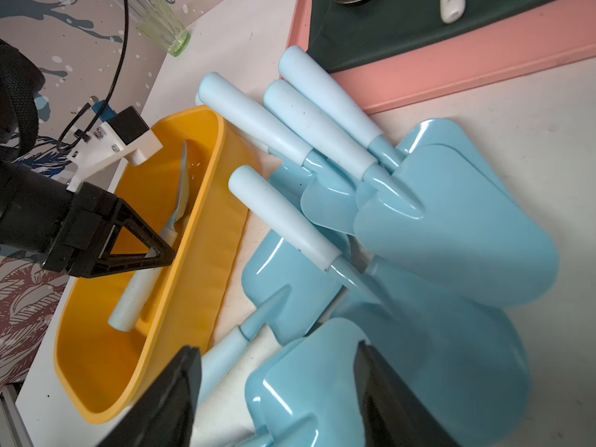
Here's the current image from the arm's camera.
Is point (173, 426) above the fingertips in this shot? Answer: nope
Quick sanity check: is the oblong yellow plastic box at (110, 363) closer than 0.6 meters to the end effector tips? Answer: yep
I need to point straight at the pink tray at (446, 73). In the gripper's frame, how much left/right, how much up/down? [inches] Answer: right by 4.8 inches, up by 3.2 inches
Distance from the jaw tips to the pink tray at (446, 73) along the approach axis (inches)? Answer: 5.8 inches
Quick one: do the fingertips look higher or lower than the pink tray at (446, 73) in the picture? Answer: lower
